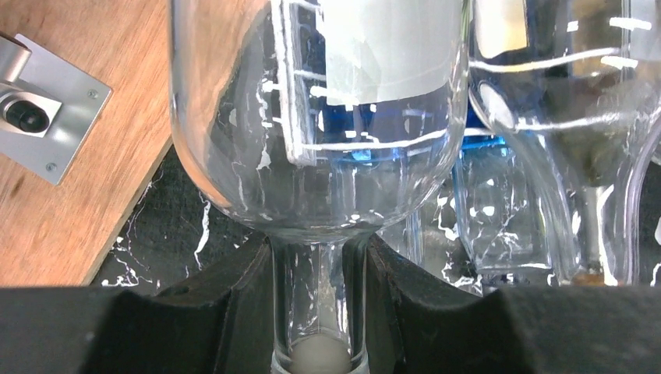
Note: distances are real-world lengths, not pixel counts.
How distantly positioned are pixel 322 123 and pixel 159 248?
0.27m

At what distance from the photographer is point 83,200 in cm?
29.8

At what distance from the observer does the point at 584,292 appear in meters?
0.03

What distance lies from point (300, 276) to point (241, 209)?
0.094ft

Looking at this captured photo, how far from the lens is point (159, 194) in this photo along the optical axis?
31.0cm

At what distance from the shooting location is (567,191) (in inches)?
6.14

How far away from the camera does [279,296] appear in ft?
0.38

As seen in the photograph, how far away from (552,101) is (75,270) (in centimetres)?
38.1

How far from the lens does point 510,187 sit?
0.978ft

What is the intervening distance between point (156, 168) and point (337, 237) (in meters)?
0.26

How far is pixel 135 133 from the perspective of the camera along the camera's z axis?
11.65 inches

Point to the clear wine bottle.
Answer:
(312, 117)

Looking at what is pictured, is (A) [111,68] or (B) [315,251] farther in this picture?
(A) [111,68]

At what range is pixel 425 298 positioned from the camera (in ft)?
0.23

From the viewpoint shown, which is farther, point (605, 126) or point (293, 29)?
point (605, 126)

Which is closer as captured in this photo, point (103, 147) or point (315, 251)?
point (315, 251)

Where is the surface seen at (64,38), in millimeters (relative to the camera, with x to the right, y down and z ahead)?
(-232, -136, 297)

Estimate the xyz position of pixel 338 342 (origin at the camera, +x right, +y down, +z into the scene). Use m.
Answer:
(0.005, 0.049, 0.109)
